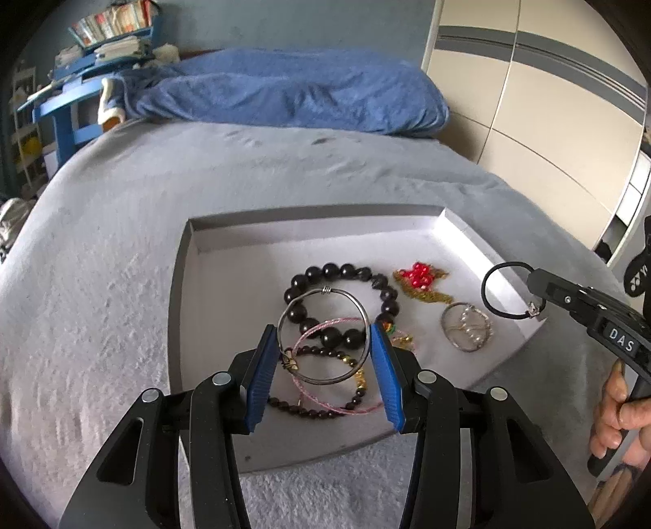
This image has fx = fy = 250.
In this picture, how far from the camera is the spot at pixel (x=227, y=98) in cm? Number only.
66.8

Relative to the camera, is the spot at pixel (x=321, y=85) nearer than the spot at pixel (x=433, y=285)? True or false?
false

From where the camera sits, does the spot at pixel (x=301, y=192) lie nearer than the spot at pixel (x=321, y=244)? True or false?
false

Distance of the spot at pixel (x=539, y=241) from the lens in cm? Number only.
38.2

